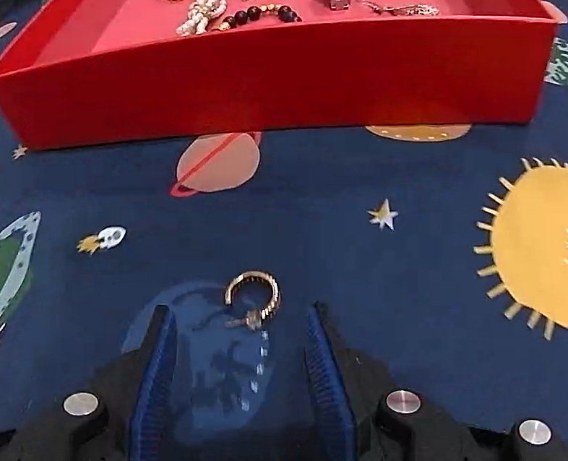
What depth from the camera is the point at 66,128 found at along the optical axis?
0.611 ft

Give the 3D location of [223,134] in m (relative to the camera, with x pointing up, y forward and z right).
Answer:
(0.041, 0.187, -0.025)

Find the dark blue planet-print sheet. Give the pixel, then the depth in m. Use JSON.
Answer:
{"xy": [419, 244], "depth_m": 0.145}

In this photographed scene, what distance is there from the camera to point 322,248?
150 mm

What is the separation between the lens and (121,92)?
167 mm

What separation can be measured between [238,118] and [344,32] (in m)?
0.06

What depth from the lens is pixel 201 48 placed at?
148mm

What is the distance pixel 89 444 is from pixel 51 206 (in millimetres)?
140

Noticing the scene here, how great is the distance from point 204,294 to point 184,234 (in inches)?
1.06

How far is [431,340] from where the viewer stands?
127mm

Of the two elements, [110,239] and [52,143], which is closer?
[110,239]

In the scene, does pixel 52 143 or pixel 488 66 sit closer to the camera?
pixel 488 66

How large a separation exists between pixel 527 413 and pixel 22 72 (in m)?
0.22

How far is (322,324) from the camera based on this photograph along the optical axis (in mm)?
108

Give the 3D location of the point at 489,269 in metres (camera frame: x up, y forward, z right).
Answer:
(-0.013, 0.136, 0.068)

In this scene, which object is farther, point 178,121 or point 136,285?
point 178,121

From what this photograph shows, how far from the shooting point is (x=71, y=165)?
0.632 feet

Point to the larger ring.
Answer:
[253, 295]

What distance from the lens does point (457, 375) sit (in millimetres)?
120

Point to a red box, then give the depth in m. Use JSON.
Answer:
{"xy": [274, 84], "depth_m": 0.162}
